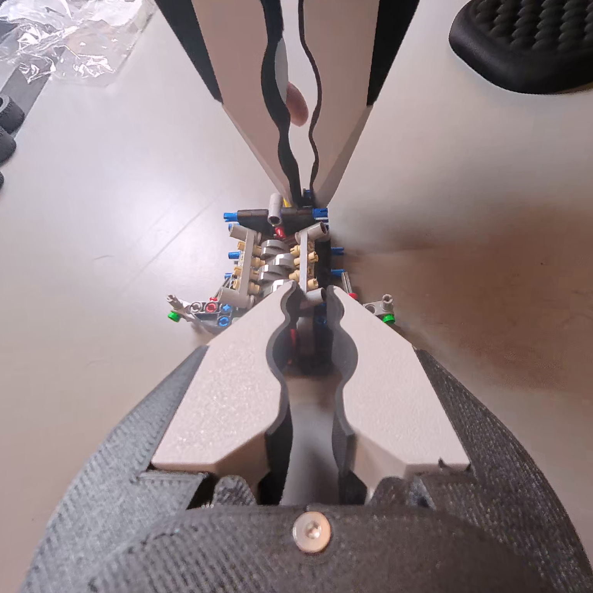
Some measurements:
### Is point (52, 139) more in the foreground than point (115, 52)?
Yes

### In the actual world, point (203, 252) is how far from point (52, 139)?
~20.6 centimetres

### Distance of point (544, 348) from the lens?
~15.0 centimetres

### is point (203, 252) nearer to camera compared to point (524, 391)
No

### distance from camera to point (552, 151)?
~21.1 centimetres

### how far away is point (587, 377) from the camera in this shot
~14.0 centimetres

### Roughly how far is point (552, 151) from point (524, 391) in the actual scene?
~17.3 centimetres

